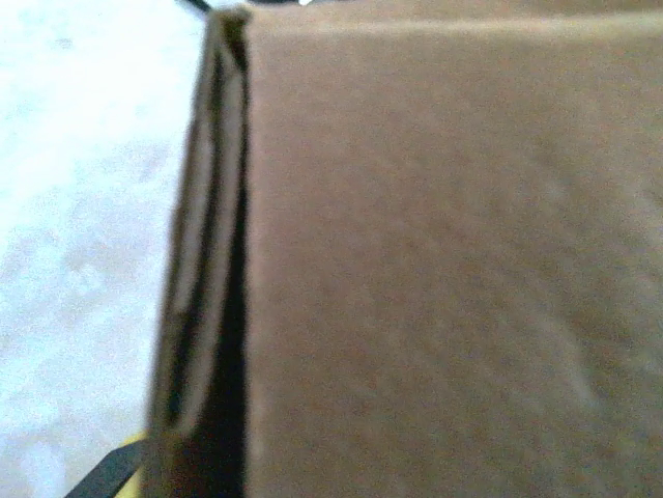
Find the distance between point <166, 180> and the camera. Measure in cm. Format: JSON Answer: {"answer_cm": 21.6}
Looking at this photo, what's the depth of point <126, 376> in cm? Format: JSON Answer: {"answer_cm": 17.1}
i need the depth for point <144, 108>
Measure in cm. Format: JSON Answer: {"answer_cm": 24.1}
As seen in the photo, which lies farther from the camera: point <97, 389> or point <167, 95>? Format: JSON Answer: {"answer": "point <167, 95>"}
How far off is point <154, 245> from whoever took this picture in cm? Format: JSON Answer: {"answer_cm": 19.8}
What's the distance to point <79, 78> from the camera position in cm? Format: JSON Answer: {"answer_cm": 25.6}
